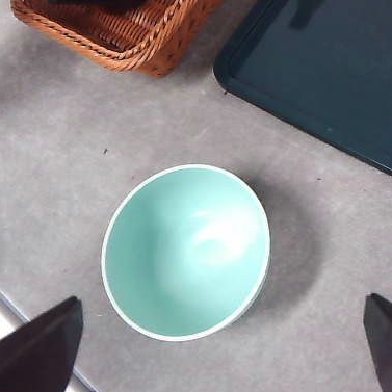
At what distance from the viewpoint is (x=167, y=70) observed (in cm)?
43.7

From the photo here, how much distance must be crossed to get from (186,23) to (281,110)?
115 mm

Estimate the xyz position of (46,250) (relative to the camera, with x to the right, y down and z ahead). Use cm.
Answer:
(-13.1, 4.8, 42.2)

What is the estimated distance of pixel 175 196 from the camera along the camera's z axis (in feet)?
1.15

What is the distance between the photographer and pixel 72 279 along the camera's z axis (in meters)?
0.40

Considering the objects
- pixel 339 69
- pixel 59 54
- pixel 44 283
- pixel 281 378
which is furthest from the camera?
pixel 59 54

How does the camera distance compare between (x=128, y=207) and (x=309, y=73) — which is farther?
(x=309, y=73)

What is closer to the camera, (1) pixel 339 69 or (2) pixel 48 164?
(1) pixel 339 69

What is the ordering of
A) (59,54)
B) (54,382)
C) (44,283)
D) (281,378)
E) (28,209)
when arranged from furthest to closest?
(59,54)
(28,209)
(44,283)
(281,378)
(54,382)

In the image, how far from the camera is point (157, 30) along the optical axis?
38.1 cm

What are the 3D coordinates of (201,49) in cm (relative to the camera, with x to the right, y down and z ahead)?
(0.5, -13.7, 43.9)

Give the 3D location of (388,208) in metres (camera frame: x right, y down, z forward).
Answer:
(0.136, 0.009, 0.326)

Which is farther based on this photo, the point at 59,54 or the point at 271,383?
the point at 59,54

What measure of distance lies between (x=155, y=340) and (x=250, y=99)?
21.0 cm

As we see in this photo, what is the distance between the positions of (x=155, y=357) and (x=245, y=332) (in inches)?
2.83

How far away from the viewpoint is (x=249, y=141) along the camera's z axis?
1.267 ft

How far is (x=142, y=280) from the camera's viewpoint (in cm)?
35.2

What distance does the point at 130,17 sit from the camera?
0.47 metres

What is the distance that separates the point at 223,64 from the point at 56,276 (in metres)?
0.23

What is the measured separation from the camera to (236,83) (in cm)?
40.5

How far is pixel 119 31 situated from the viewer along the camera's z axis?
47.3cm

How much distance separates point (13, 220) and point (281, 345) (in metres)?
0.27

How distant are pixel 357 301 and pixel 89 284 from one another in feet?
0.70
